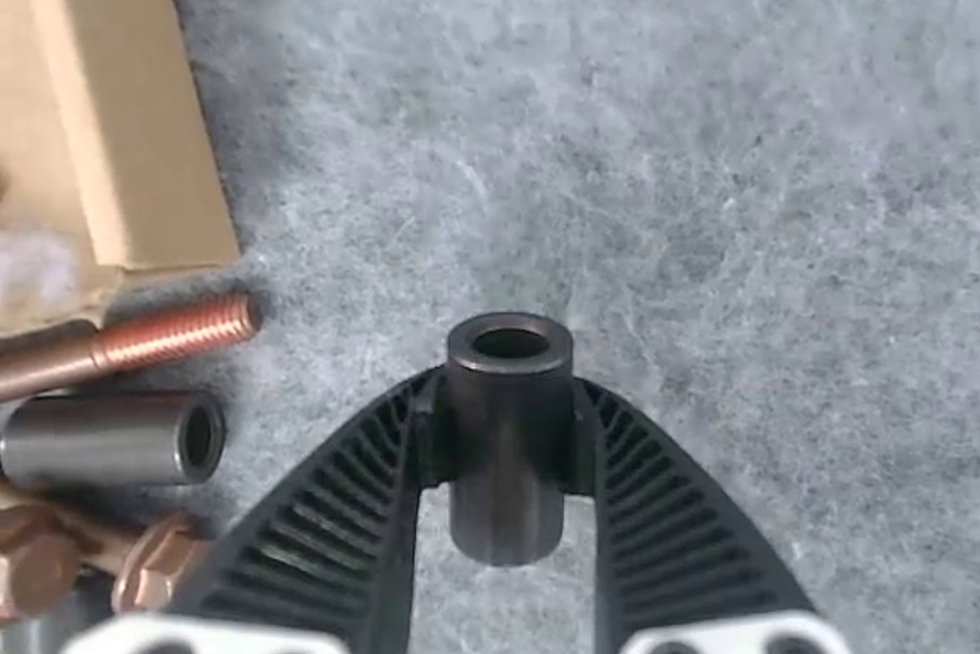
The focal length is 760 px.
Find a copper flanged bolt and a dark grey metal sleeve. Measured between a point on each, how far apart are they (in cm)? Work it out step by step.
Copper flanged bolt: pixel (39, 552), depth ~ 13.5 cm
Dark grey metal sleeve: pixel (119, 437), depth ~ 14.3 cm
Difference in the image plane ~ 2.1 cm
Depth difference = 14.3 - 13.5 = 0.8 cm
Distance = sqrt(difference in the image plane**2 + depth difference**2) = sqrt(2.1**2 + 0.8**2) = 2.2 cm
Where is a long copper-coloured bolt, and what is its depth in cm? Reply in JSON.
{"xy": [182, 332], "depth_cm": 15.0}
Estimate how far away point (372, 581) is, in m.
0.086
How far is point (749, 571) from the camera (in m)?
0.086
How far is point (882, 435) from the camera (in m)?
0.149
